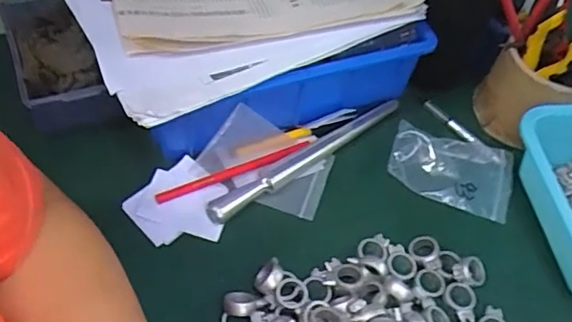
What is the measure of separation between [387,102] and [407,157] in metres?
0.07

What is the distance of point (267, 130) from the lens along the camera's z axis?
21.93 inches

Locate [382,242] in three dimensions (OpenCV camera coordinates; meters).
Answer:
(0.087, 0.074, 0.497)

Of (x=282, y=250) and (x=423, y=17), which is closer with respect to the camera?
(x=282, y=250)

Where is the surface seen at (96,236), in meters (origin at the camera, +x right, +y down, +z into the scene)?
(-0.124, 0.049, 0.359)

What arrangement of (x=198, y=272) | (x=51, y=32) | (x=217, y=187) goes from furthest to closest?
(x=51, y=32)
(x=217, y=187)
(x=198, y=272)

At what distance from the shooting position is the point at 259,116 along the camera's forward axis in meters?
0.54

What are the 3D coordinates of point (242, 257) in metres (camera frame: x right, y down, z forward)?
(-0.037, 0.084, 0.476)

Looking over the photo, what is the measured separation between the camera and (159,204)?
49.9cm

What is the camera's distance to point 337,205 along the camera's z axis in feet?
1.73

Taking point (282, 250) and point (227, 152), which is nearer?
point (282, 250)

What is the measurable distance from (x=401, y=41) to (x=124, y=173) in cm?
31.8

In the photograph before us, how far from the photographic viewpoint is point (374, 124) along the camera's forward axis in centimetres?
58.6

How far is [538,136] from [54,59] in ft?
1.55

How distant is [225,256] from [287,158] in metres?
0.12

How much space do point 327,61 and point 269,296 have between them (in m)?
0.22

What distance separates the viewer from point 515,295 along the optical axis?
0.49 m

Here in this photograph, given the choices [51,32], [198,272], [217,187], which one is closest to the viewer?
[198,272]

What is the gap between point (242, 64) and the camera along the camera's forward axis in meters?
0.50

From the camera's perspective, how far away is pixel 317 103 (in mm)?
569

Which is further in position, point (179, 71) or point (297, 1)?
point (297, 1)

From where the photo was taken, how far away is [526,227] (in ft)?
1.74

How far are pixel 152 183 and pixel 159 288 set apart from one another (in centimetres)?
10.0
